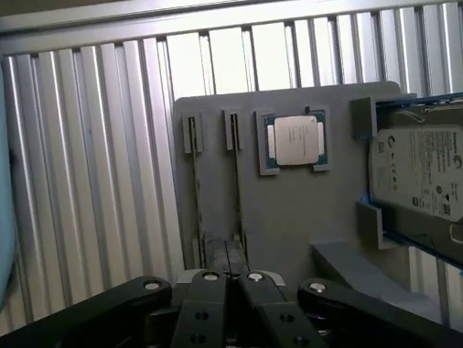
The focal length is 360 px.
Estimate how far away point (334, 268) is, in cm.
27.4
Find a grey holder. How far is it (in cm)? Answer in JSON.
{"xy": [295, 229], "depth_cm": 33.3}
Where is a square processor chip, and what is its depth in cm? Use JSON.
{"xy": [296, 139], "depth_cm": 31.5}
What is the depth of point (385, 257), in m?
0.332
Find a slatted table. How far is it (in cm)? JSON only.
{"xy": [103, 164], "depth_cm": 34.2}
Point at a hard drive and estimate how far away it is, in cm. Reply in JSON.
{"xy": [425, 171], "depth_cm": 24.5}
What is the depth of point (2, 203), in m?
0.302
